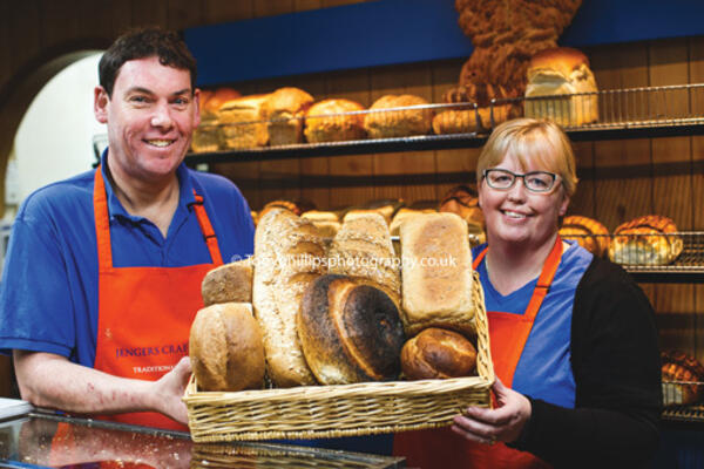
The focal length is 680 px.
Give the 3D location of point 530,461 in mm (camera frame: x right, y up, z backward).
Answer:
(411, -522, -1563)

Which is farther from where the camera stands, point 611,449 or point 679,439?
point 679,439

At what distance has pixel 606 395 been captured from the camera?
1.47 m

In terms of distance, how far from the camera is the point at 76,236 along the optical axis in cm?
163

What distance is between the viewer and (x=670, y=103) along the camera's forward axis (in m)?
3.14

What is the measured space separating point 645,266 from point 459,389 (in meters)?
1.92

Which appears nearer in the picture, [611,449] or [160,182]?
[611,449]

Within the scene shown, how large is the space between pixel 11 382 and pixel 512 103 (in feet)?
10.5

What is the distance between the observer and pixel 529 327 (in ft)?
5.23

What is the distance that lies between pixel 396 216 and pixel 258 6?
173cm

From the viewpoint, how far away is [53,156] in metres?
7.63

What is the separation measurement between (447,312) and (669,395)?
1858 millimetres

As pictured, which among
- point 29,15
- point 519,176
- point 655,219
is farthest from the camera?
point 29,15

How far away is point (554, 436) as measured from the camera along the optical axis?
1.37 metres

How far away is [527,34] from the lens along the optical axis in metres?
3.04

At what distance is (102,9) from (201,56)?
0.91 meters

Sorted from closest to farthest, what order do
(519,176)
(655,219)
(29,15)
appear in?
1. (519,176)
2. (655,219)
3. (29,15)

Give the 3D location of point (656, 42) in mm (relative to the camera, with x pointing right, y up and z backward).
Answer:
(1410, 889, -3152)

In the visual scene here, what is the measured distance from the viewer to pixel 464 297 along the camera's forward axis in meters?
1.26

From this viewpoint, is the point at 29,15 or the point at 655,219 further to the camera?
the point at 29,15

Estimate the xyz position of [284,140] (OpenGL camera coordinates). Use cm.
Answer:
(-34, 47, -340)

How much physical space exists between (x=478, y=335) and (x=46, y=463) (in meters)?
0.76

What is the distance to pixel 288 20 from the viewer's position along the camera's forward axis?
3867 millimetres
